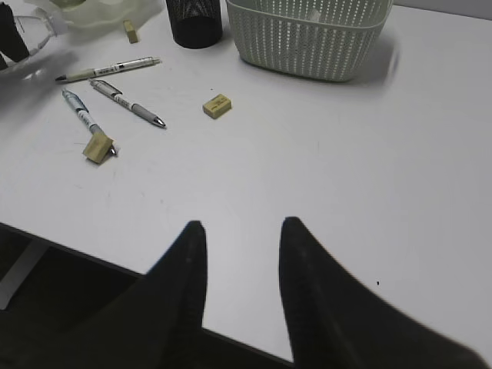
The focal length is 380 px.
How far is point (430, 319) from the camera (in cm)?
31.8
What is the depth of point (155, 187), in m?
0.410
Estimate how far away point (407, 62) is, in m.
0.530
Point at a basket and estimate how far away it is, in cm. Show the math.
Position in the image: (307, 35)
Opposite edges: (234, 41), (375, 41)
Span in the image = 375 - 234 = 141 px
True span ≈ 18.2 cm
Distance from the camera = focal length · true span / span in the image = 380 · 18.2 / 141 = 49.0 cm
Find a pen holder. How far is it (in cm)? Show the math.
Position in the image: (195, 19)
Opposite edges: (170, 24), (221, 24)
Span in the image = 221 - 170 = 51 px
True span ≈ 7.5 cm
Distance from the camera = focal length · true span / span in the image = 380 · 7.5 / 51 = 55.9 cm
